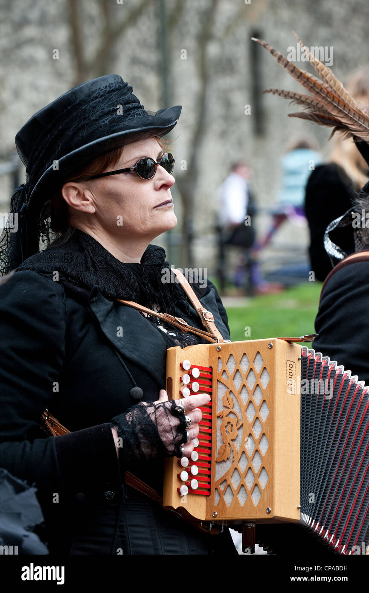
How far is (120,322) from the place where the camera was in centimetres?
516

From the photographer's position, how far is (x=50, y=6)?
35125 mm

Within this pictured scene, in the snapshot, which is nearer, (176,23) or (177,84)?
(176,23)

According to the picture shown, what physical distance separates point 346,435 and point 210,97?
36.4 meters

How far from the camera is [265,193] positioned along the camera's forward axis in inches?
1716

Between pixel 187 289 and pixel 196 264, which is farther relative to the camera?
pixel 196 264

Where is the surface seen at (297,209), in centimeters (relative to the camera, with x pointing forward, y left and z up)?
(2437, -172, 133)

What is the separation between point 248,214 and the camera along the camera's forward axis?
25141 mm

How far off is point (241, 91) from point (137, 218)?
37893mm

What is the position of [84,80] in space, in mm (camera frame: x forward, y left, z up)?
(29484, 1854, 3988)

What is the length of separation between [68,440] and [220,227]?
2151cm

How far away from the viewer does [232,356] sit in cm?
501

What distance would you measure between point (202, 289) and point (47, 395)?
1477mm

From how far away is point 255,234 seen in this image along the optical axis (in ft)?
87.5

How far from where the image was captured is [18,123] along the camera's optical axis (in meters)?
35.2

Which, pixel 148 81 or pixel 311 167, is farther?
pixel 148 81

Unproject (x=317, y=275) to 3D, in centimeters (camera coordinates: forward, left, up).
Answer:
(1100, -92, 14)

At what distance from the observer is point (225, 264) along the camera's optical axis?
24.6m

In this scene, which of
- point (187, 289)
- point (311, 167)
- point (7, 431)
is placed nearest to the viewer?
point (7, 431)

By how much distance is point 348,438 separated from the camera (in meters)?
5.34

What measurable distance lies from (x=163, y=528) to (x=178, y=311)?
107 cm

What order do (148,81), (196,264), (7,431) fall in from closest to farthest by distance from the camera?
(7,431), (196,264), (148,81)

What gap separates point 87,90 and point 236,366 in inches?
42.9
